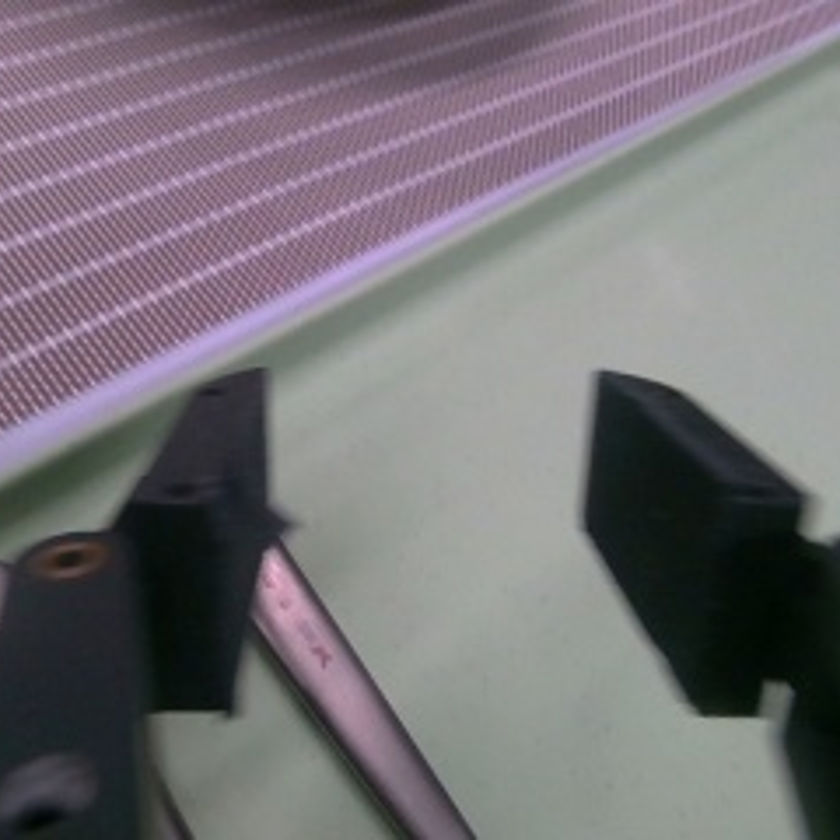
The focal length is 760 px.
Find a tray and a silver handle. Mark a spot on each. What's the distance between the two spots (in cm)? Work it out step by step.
Tray: at (659, 225), depth: about 20.7 cm
Silver handle: at (337, 691), depth: about 12.7 cm
Difference across the image: about 13.1 cm
Depth difference = 20.7 - 12.7 = 8.0 cm
Distance = sqrt(difference across the image^2 + depth difference^2) = sqrt(13.1^2 + 8.0^2) = 15.3 cm
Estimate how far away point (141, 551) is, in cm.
7.4
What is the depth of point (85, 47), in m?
0.192
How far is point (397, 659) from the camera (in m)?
0.132
